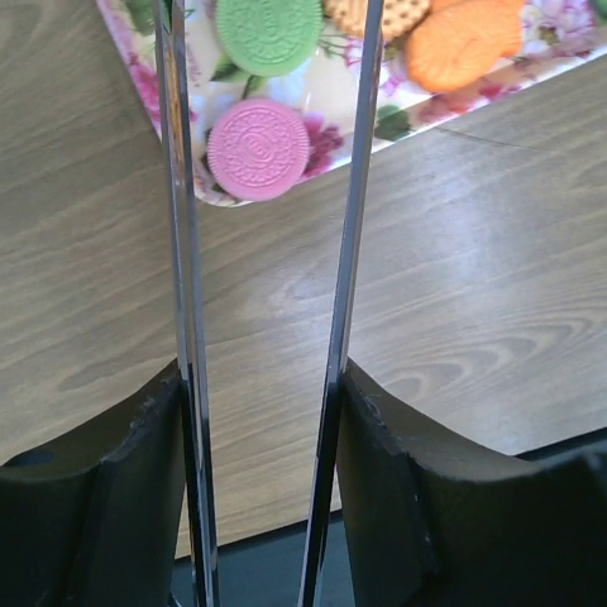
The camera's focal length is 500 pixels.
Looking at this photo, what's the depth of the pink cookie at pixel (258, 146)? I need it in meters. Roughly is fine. about 0.22 m
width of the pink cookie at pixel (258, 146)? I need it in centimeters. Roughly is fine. about 4 cm
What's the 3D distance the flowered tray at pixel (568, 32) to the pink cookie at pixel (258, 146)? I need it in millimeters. about 145 mm
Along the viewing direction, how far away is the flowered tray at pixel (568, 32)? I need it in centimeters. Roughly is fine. about 22 cm
